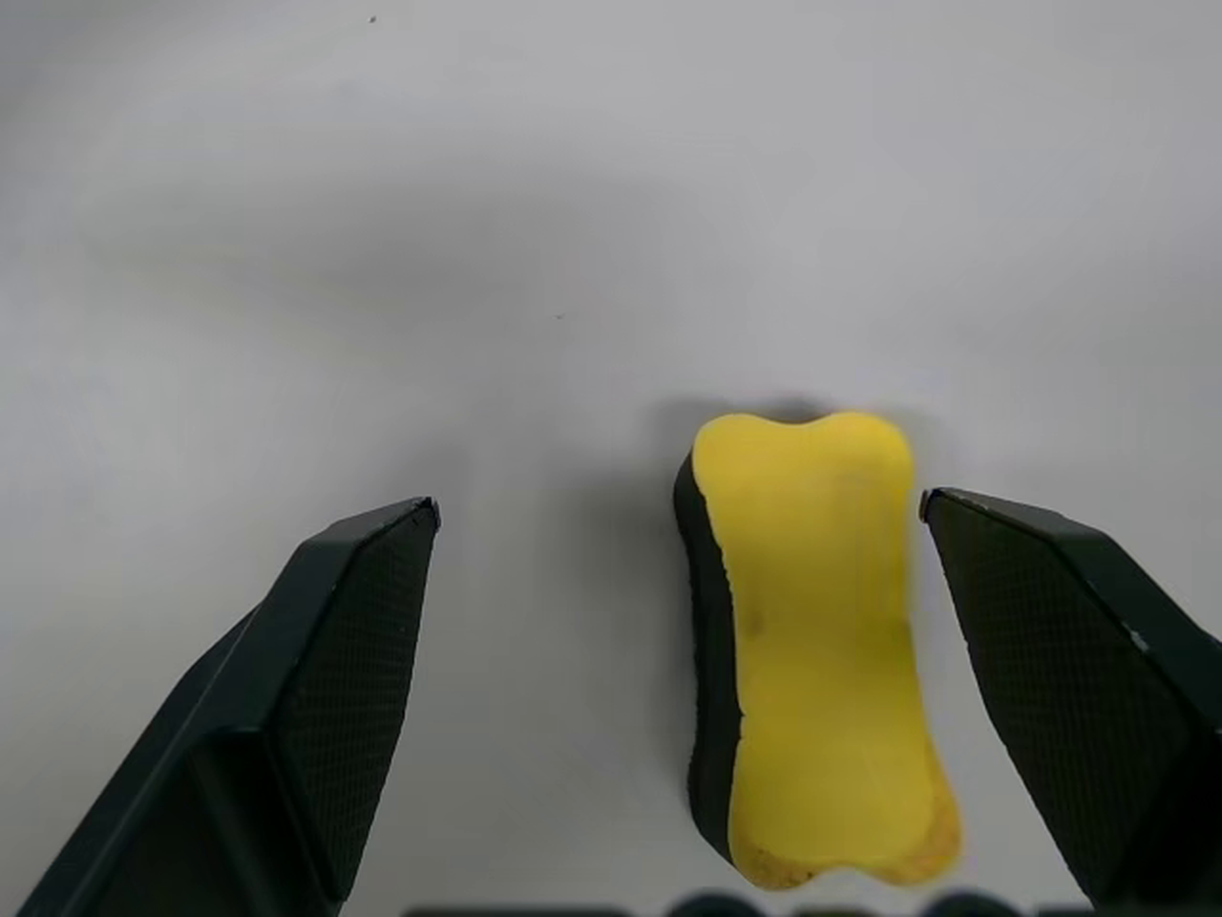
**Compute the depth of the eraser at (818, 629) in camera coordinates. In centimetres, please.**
11.5 cm.

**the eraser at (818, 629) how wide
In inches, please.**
It's about 1.4 in across.

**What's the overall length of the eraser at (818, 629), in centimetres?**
It's 6.7 cm long.

